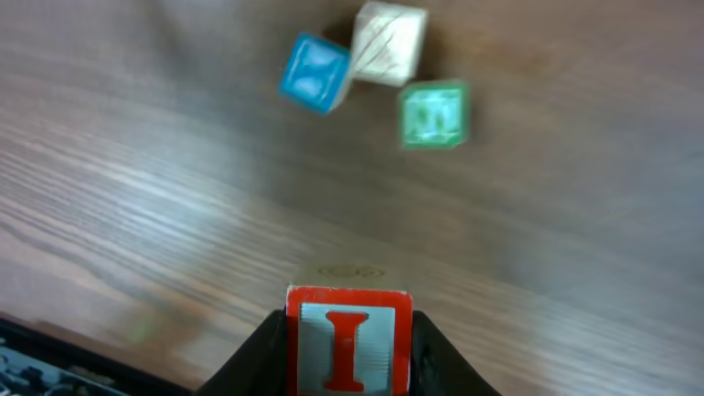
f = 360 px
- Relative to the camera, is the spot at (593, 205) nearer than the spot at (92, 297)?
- yes
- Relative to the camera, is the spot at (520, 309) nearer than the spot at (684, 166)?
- no
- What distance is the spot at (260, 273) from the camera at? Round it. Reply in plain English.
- Estimated at 27 centimeters.
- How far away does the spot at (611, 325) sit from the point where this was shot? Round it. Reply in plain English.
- The camera is 23 centimeters from the spot at (611, 325).
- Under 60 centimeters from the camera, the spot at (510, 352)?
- yes
